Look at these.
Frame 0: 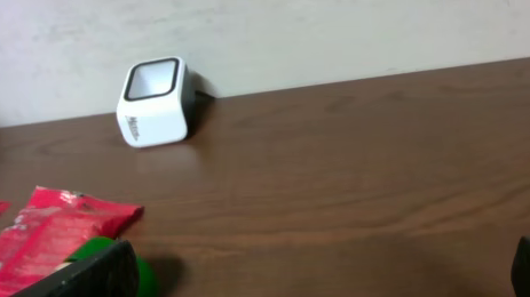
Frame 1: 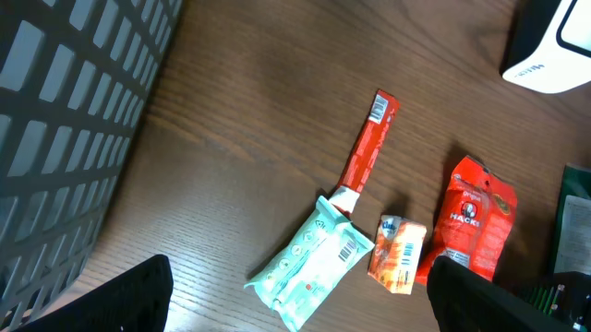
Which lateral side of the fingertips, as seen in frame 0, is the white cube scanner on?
left
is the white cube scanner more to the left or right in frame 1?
right
